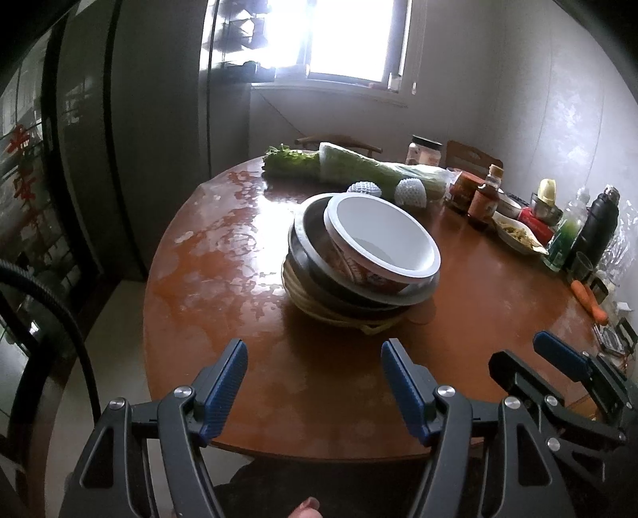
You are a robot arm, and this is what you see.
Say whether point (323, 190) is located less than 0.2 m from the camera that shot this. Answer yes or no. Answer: No
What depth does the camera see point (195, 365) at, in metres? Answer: Approx. 0.18 m
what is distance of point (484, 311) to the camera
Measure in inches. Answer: Approx. 10 in
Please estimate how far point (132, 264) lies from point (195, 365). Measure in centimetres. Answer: Approx. 132 cm
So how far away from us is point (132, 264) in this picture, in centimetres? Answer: Approx. 110 cm
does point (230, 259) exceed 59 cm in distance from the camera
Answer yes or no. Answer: No
